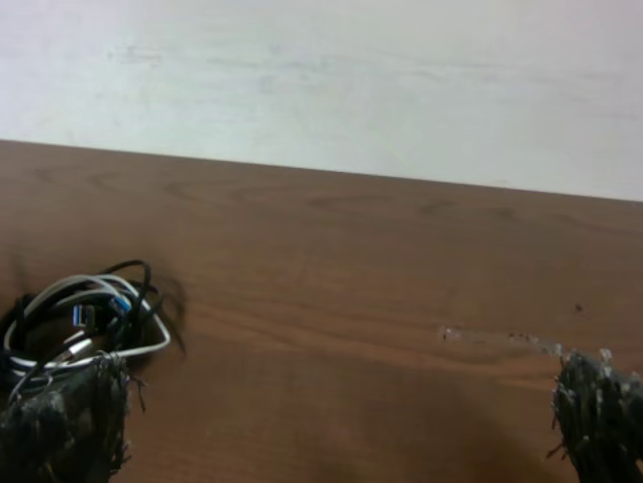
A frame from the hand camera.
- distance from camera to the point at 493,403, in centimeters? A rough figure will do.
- 28 centimeters.
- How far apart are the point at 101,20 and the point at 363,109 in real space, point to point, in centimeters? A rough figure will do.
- 37 centimeters.
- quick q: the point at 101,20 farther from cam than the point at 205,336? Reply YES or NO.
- YES.
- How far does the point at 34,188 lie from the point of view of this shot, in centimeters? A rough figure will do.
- 56 centimeters.
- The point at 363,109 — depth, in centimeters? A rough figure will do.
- 56 centimeters.
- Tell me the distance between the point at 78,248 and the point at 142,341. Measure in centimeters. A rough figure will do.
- 18 centimeters.
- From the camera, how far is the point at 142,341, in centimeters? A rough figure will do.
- 32 centimeters.
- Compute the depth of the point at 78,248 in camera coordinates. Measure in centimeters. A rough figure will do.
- 44 centimeters.
